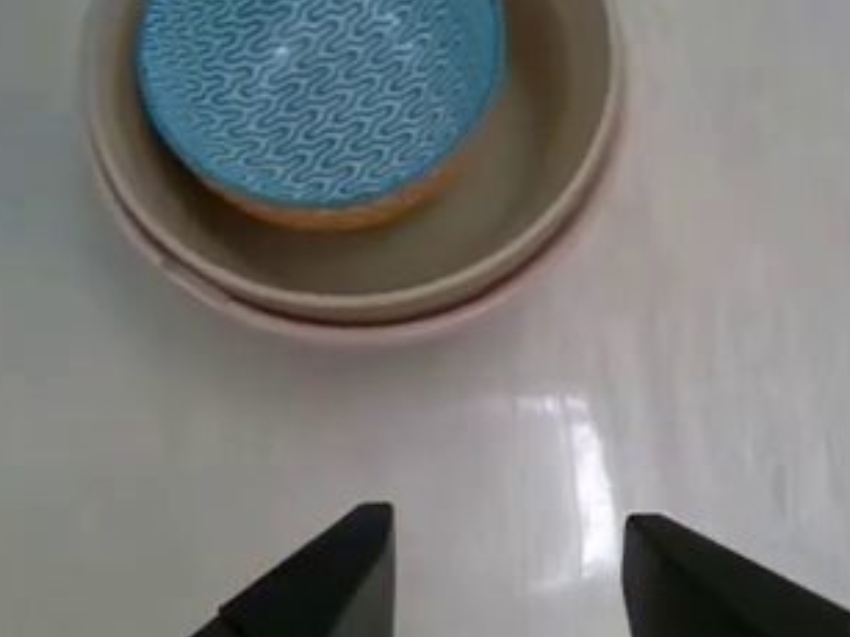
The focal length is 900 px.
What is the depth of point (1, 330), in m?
0.393
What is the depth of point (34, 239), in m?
0.402
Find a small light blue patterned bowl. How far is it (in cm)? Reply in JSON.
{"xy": [322, 23], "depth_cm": 31.0}
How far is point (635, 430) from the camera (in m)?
0.396
